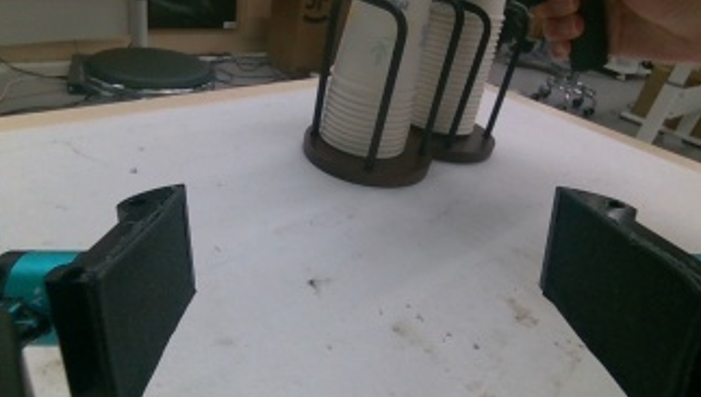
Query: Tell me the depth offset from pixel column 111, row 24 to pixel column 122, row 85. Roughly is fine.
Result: approx. -32 in
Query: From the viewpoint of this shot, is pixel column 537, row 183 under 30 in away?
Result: yep
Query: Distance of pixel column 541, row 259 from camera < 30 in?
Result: yep
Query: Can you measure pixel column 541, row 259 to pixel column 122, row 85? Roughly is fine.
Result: approx. 40 in
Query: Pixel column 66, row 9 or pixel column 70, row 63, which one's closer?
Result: pixel column 66, row 9
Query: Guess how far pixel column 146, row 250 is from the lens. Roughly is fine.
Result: approx. 3 in
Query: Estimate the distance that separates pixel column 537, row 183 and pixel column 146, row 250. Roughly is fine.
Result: approx. 16 in
